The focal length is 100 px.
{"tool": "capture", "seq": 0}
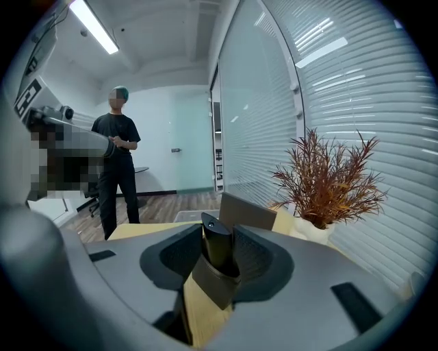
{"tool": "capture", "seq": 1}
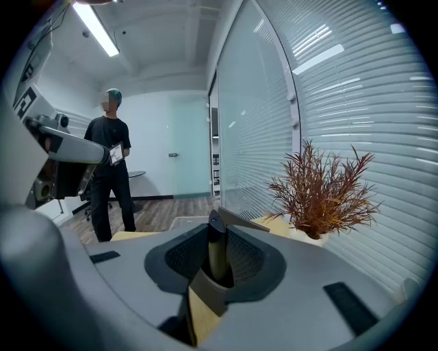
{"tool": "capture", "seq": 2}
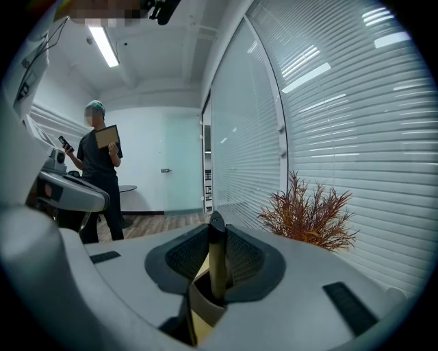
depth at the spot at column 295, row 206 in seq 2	20.5 centimetres
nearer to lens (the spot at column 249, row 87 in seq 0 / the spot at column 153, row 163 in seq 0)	the spot at column 249, row 87 in seq 0
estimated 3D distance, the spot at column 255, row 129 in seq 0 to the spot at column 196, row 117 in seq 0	194.9 centimetres
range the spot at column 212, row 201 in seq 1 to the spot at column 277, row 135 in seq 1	205.1 centimetres
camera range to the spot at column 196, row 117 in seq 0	209.3 centimetres
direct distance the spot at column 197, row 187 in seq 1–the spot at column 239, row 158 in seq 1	181.9 centimetres
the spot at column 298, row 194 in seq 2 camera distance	24.5 centimetres
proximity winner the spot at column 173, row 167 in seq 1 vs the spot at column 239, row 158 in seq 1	the spot at column 239, row 158 in seq 1
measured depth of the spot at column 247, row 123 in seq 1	64.2 centimetres
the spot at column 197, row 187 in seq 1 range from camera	243.8 centimetres
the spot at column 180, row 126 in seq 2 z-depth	217.4 centimetres
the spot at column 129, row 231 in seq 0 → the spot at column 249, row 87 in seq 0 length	96.6 centimetres
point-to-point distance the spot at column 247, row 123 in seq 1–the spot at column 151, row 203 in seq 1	249.4 centimetres
